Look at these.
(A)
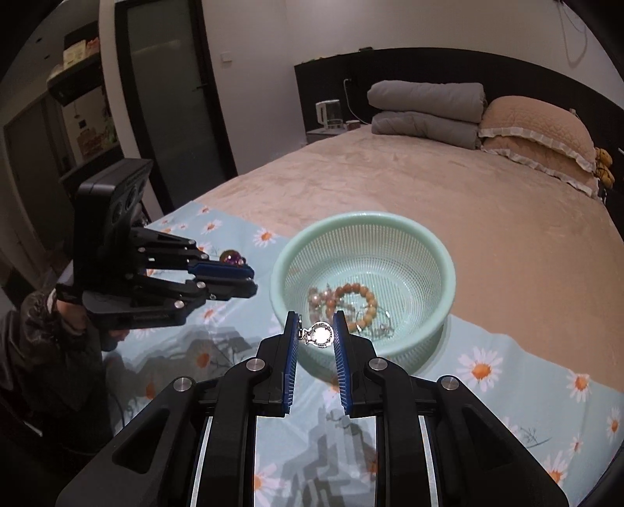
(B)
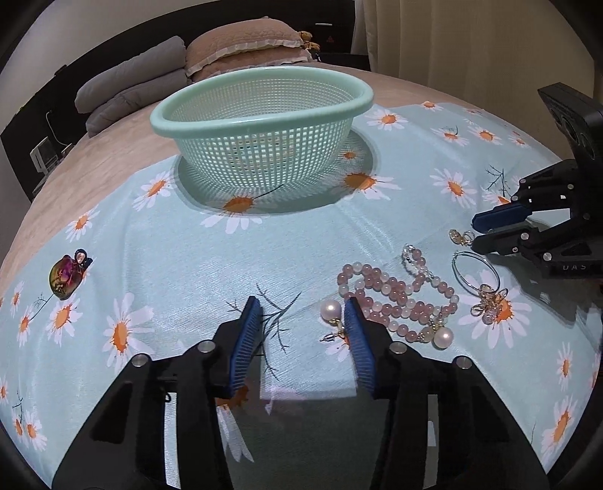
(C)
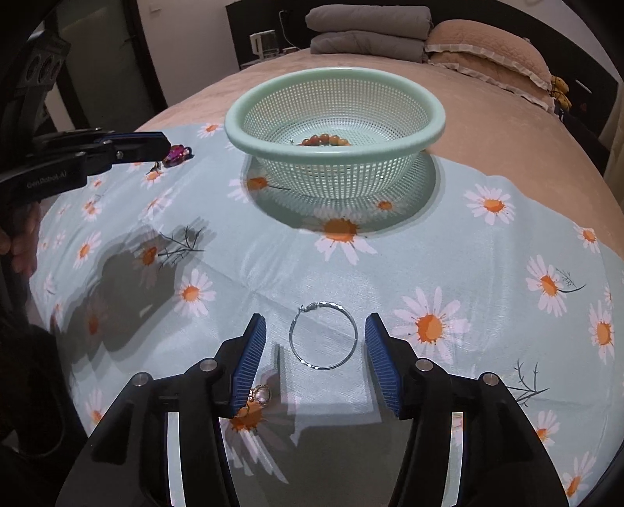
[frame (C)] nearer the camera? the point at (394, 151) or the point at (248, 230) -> point at (394, 151)
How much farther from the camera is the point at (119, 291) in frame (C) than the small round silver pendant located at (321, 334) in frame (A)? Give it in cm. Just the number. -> 5.8
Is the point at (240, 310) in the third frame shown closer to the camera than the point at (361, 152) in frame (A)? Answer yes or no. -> yes
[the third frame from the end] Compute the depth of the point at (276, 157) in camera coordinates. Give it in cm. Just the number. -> 203.2
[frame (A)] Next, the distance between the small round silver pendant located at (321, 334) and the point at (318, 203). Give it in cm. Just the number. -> 46.9
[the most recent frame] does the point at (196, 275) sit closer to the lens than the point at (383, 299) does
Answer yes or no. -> no
